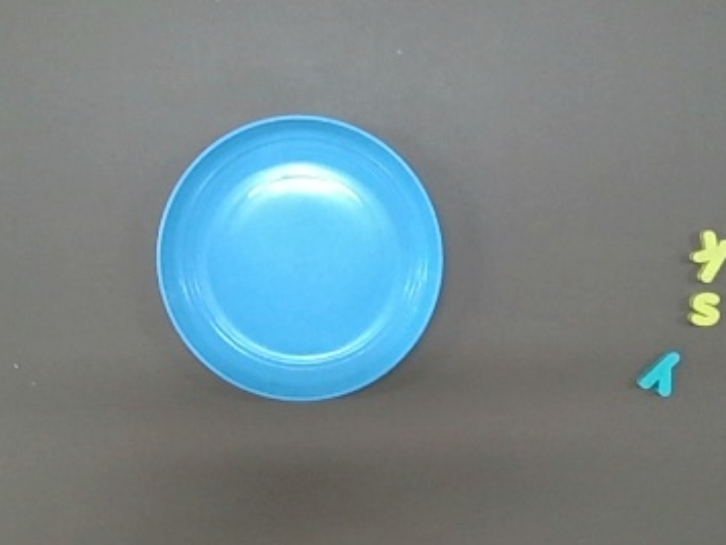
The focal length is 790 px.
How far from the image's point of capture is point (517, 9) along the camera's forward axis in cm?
55.4

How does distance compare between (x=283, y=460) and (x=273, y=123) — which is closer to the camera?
(x=273, y=123)

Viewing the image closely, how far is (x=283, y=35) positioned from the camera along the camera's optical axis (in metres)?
0.552

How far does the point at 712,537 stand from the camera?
1.939 ft

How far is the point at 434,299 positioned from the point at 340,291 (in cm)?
6.7

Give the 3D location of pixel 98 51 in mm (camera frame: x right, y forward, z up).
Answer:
(-187, 549, 156)

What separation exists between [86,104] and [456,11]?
268 mm

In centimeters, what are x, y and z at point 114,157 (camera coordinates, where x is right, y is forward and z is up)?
(-17.7, 55.6, 8.2)

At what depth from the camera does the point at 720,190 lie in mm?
569

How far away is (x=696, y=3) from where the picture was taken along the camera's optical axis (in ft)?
1.826

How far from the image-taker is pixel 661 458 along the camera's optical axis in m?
0.585

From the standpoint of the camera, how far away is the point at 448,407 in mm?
577

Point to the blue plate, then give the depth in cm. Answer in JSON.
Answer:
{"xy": [299, 259], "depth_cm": 55.8}

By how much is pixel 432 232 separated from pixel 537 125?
110 millimetres

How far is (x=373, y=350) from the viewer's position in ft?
1.831

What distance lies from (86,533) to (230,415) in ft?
0.472
